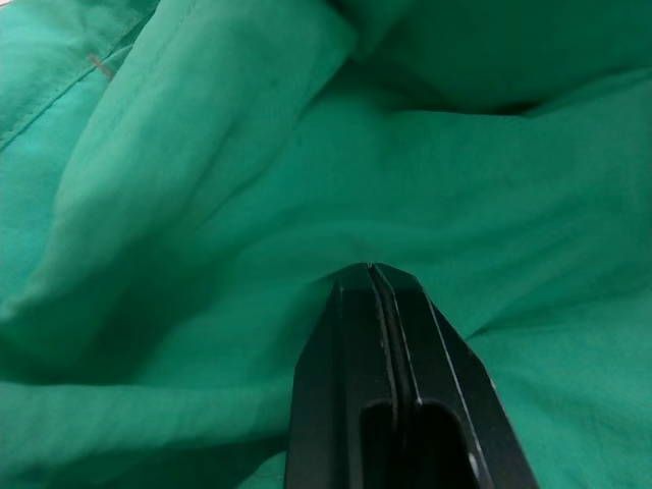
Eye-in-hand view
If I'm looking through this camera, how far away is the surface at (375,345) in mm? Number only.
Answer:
65
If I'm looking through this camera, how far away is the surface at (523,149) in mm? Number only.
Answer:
97
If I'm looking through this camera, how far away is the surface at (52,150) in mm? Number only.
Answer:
88
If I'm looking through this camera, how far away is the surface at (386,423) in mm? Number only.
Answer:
58
